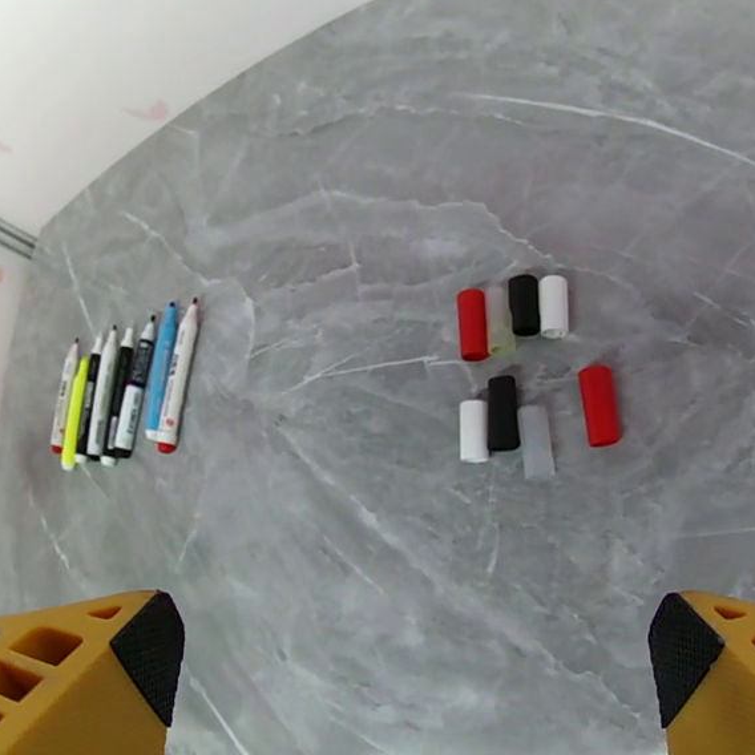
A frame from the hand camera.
**Is the blue pen left or right of the robot hand? Tell me briefly.**
From what I can see, left.

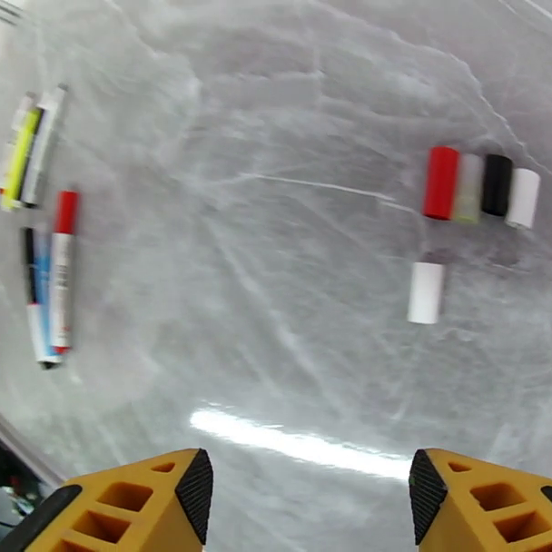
**Is the yellow highlighter left or right of the robot hand? Tell me briefly.**
From what I can see, left.

